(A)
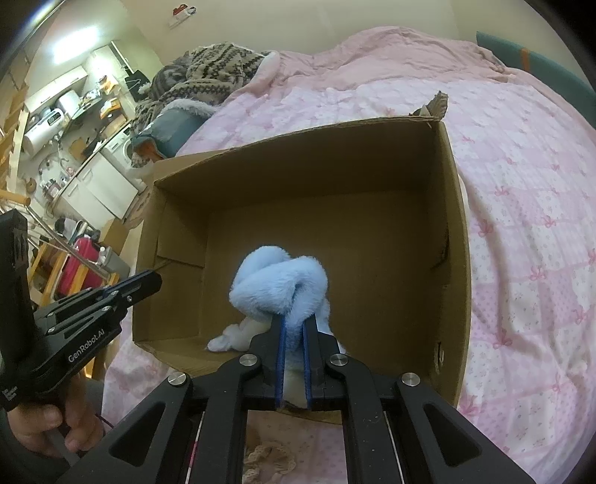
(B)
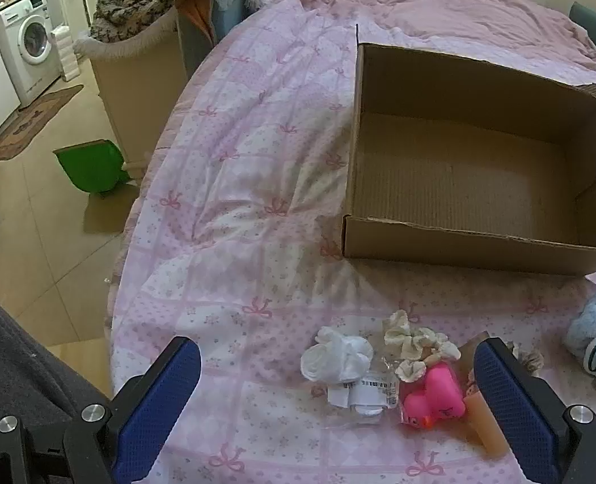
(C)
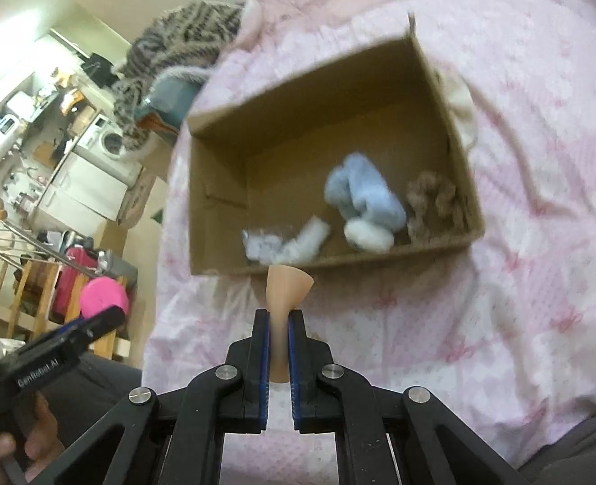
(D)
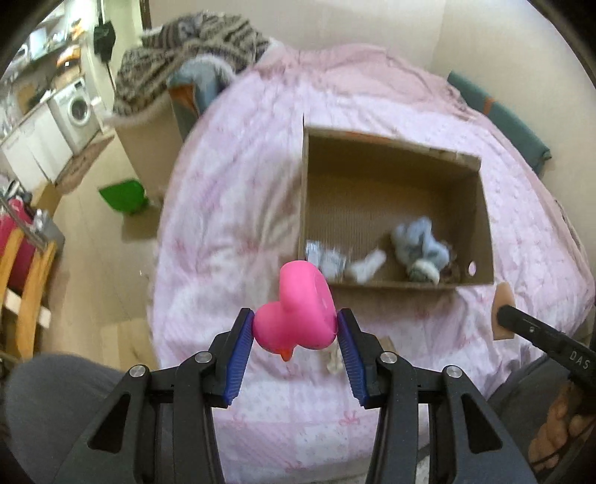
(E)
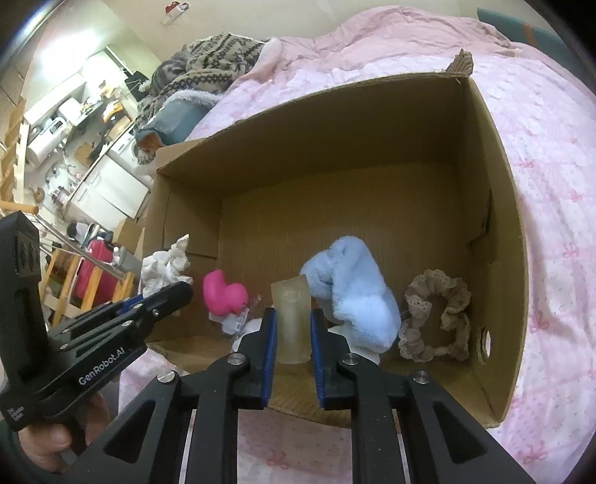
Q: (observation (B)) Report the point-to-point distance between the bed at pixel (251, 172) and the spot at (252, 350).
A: 0.205 meters
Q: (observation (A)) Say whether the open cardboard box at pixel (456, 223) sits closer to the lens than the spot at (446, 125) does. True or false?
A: true
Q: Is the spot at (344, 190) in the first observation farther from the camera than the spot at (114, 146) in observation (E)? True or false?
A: false
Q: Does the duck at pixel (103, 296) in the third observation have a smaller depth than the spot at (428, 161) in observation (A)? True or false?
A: false
